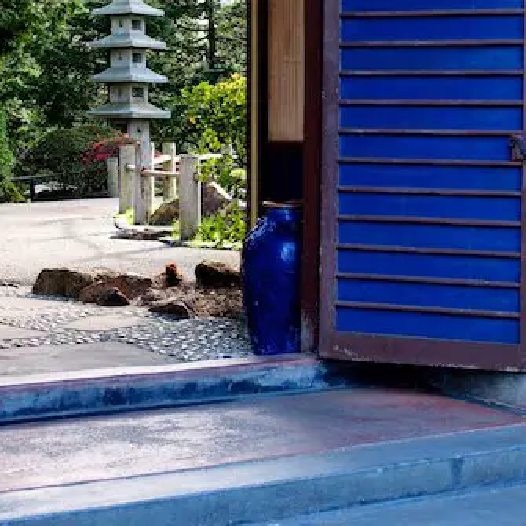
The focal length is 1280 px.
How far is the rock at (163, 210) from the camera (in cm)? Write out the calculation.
Endpoints: (151, 215), (178, 215)
True span ≈ 32.5 cm
Span in the image = 178 - 151 = 27 px
Depth = focal length × true span / span in the image = 1280 × 32.5 / 27 = 1540.7 cm
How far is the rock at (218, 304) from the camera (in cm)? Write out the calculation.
Endpoints: (186, 300), (242, 300)
True span ≈ 36.4 cm
Span in the image = 242 - 186 = 56 px
Depth = focal length × true span / span in the image = 1280 × 36.4 / 56 = 832.0 cm
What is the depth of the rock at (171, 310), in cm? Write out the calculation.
Endpoints: (148, 308), (193, 312)
True span ≈ 28.3 cm
Span in the image = √((193 - 148)² + (312 - 308)²) = 45 px
Depth = focal length × true span / span in the image = 1280 × 28.3 / 45 = 805.0 cm
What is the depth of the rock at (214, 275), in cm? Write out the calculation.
Endpoints: (194, 272), (241, 277)
True span ≈ 33.2 cm
Span in the image = √((241 - 194)² + (277 - 272)²) = 47 px
Depth = focal length × true span / span in the image = 1280 × 33.2 / 47 = 904.2 cm
